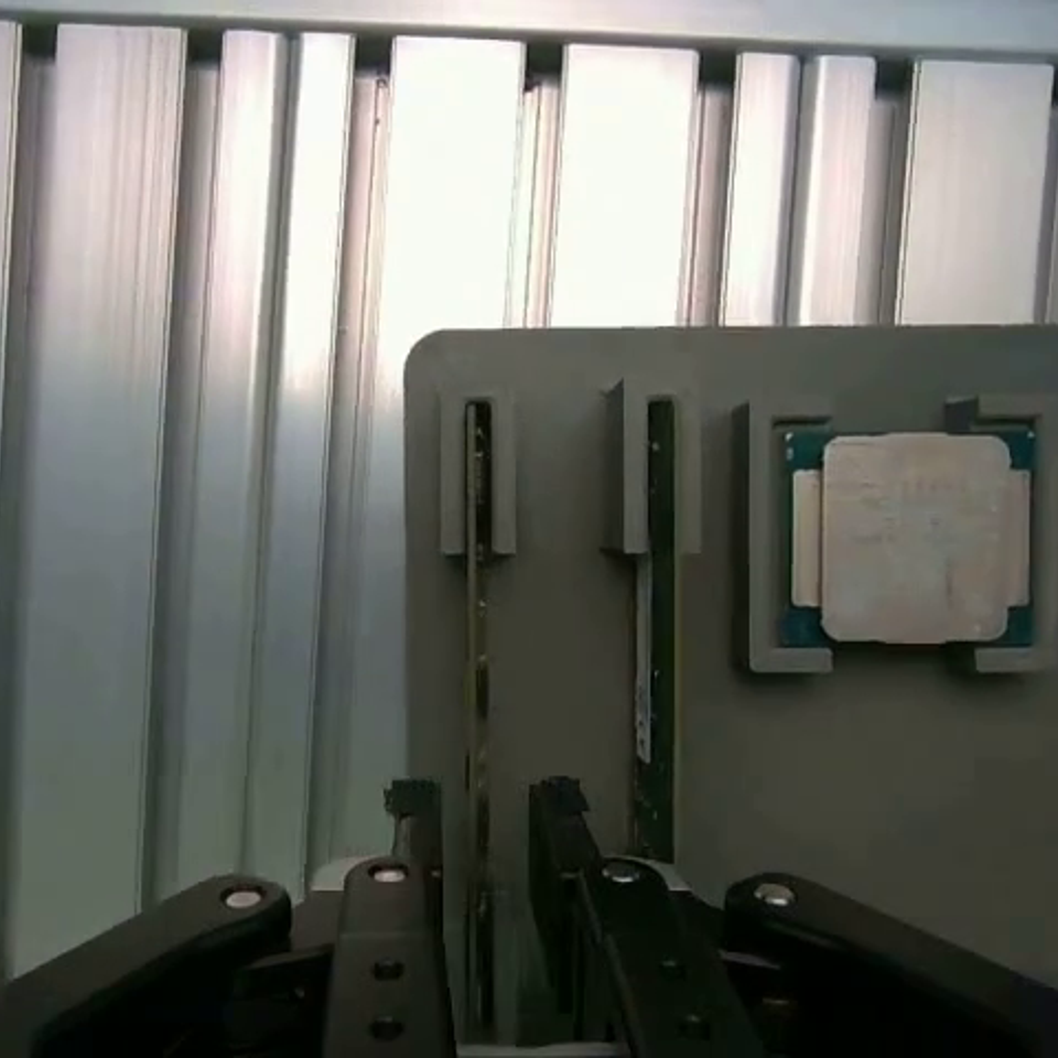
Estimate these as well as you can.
required jaw opening for the square silver CPU chip at column 918, row 505: 3.8cm
the square silver CPU chip at column 918, row 505 z distance from camera: 17.7cm
